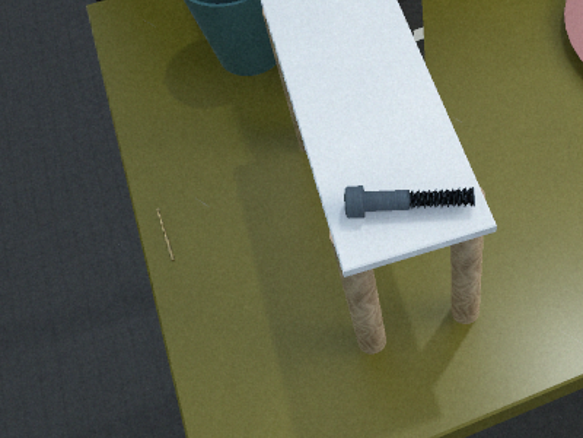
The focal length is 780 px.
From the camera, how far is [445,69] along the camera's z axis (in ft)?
2.324

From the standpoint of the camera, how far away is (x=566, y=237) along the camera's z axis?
23.40 inches

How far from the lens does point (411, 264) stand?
0.607 m

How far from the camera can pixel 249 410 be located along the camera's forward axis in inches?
22.42

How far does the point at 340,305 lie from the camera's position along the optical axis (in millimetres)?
600

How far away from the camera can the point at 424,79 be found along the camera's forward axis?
1.645 ft

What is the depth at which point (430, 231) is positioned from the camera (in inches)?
17.33

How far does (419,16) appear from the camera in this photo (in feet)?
2.147

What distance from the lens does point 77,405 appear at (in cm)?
156.9
